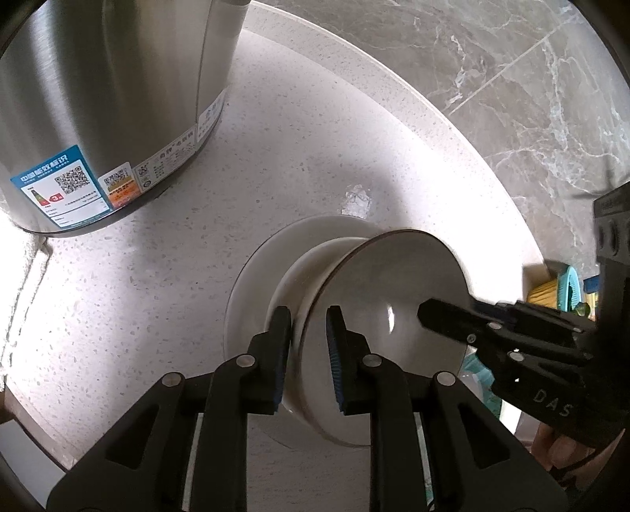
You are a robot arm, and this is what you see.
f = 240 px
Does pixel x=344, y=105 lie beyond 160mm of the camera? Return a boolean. true
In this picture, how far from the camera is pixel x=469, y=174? Maybe 419mm.
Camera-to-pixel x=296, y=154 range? 281mm or so.
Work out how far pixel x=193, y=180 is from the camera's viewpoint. Pixel x=193, y=180 sits about 221mm away.
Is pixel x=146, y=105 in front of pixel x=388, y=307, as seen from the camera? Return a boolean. true
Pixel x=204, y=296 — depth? That's 200mm.
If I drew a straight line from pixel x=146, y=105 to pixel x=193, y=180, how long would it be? Looks like 122mm.
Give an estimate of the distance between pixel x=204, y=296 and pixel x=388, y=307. Close to 154mm.
